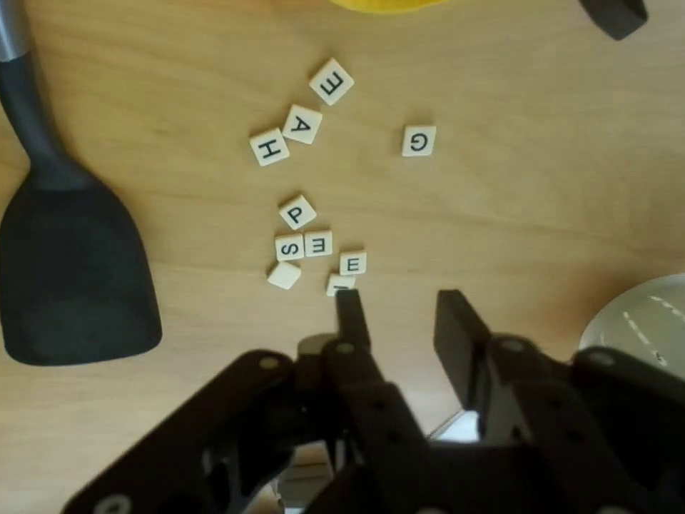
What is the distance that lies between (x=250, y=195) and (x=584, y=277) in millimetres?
275

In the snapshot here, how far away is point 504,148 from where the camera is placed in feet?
1.119

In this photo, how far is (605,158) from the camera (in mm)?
361

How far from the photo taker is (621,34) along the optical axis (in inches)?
9.20

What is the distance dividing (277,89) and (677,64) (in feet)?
0.789

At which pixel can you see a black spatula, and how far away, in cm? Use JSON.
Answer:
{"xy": [75, 278], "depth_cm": 30.4}

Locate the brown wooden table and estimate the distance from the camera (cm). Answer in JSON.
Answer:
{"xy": [490, 213], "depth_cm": 37.2}

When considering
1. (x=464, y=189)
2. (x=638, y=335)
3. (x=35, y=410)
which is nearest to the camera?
(x=464, y=189)

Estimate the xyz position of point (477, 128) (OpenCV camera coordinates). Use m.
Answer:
(0.082, -0.079, 0.328)

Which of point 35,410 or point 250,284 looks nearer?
point 250,284

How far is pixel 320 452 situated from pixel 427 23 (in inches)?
15.85

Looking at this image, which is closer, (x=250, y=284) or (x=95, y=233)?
(x=95, y=233)

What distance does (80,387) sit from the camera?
1.321 feet

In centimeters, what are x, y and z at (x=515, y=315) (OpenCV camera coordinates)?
(14.2, 4.9, 44.3)

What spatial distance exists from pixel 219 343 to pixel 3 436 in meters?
0.208

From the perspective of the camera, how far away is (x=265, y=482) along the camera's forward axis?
0.115 meters

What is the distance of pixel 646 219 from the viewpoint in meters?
0.401

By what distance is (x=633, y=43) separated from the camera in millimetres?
315

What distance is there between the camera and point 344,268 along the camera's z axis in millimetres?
375
